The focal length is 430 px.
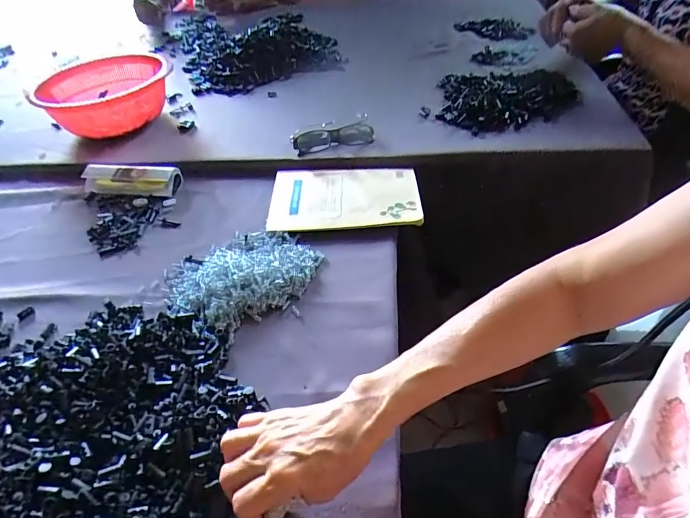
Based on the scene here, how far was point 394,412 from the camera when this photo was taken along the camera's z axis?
1.085ft

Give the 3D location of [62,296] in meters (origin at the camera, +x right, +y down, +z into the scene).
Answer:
(-0.357, 0.048, 0.546)

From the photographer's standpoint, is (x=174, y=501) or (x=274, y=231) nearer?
(x=174, y=501)

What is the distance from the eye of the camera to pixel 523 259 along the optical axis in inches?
27.77

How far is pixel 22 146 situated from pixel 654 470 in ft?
3.33

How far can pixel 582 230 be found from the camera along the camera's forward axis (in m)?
0.69

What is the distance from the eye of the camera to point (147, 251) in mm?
595

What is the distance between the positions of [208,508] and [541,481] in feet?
0.96

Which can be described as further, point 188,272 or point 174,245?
point 174,245

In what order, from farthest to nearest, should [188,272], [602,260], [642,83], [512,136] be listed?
[642,83] → [512,136] → [188,272] → [602,260]

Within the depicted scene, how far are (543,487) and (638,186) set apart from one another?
1.596ft

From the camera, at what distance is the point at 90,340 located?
456mm

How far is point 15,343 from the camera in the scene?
49.0cm

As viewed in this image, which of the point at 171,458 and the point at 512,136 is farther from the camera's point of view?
the point at 512,136

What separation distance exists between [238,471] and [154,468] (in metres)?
0.09

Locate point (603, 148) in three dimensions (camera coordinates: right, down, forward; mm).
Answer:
(375, -160, 628)

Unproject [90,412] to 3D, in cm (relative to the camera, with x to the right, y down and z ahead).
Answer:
(-23.5, 14.2, 40.0)

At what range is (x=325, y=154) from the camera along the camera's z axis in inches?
27.19

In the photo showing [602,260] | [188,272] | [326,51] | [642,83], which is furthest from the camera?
[326,51]

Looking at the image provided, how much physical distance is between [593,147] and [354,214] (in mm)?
369

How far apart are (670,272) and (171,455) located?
16.10 inches

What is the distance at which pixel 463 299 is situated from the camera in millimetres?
723

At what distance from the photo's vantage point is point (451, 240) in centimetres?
67.5
